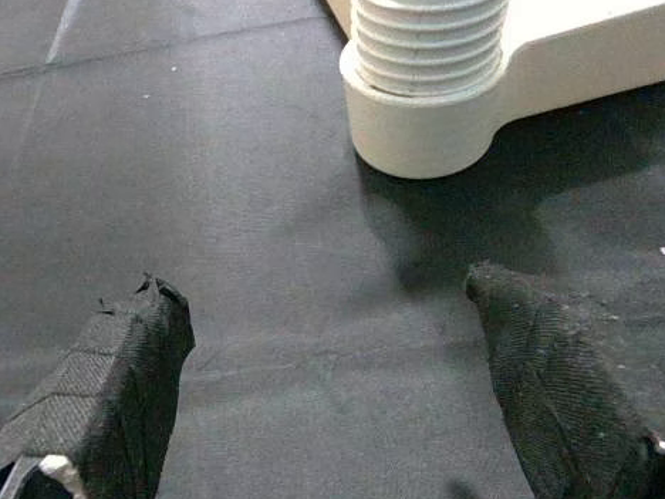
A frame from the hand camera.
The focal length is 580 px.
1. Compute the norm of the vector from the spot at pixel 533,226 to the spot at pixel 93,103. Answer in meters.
Straight line: 0.208 meters.
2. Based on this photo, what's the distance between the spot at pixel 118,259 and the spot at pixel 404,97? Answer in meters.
Somewhere around 0.113 meters.
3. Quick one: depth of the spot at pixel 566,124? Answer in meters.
Roughly 0.223 meters from the viewpoint.
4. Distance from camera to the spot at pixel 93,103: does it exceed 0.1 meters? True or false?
True.
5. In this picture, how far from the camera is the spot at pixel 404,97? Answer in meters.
About 0.189 meters.
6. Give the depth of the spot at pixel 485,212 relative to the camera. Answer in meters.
It's 0.198 meters away.
